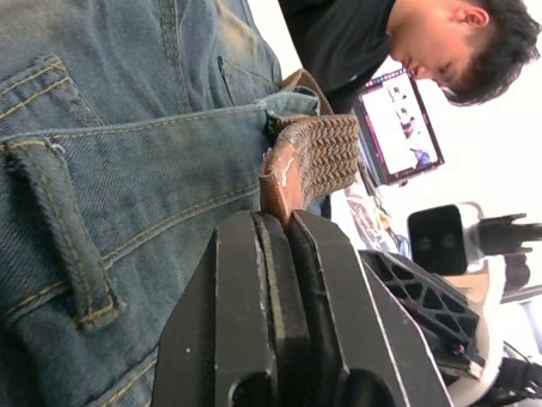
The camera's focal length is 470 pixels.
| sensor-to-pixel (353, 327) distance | 6.2 centimetres |
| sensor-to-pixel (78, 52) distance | 18.8 centimetres |
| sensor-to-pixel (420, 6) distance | 94.5 centimetres |
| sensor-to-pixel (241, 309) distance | 6.3 centimetres |
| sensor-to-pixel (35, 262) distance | 11.9 centimetres |
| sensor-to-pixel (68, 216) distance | 12.7 centimetres |
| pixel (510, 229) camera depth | 25.4 centimetres |
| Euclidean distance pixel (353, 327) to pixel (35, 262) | 9.2 centimetres |
